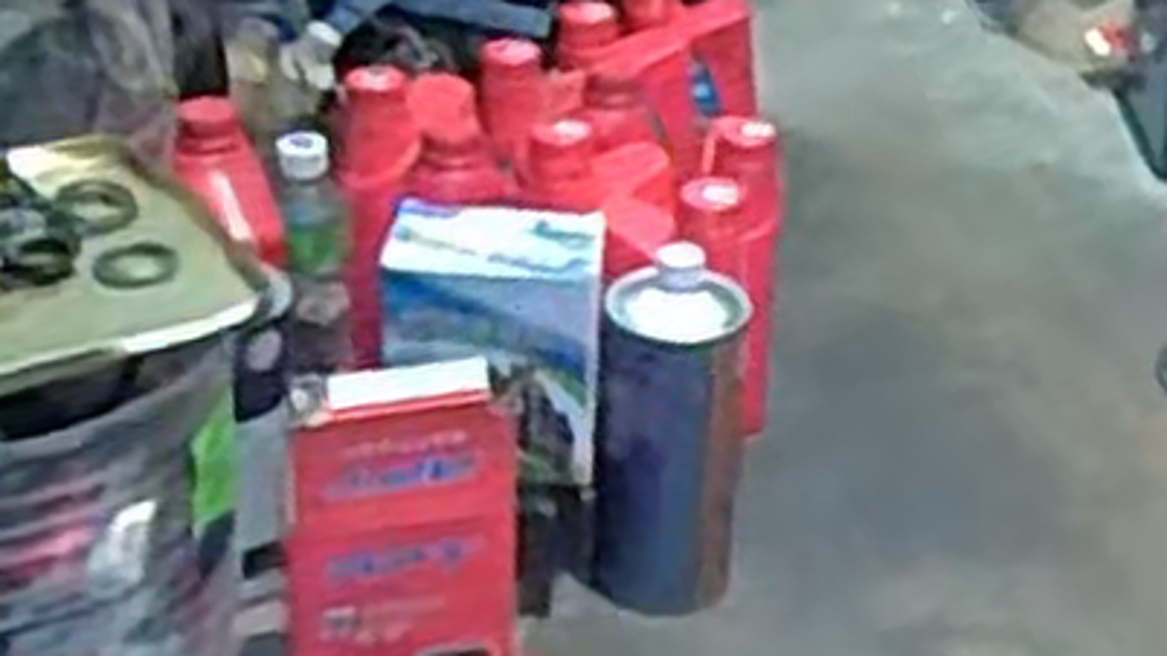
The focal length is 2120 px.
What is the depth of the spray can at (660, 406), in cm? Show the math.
Edge pixels: (681, 241), (657, 617)
Physical size ≈ 22.7 cm
Size in the image = √((681 - 657)² + (617 - 241)²) = 377 px
Distance from the camera = focal length × physical size / size in the image = 2120 × 22.7 / 377 = 127.6 cm
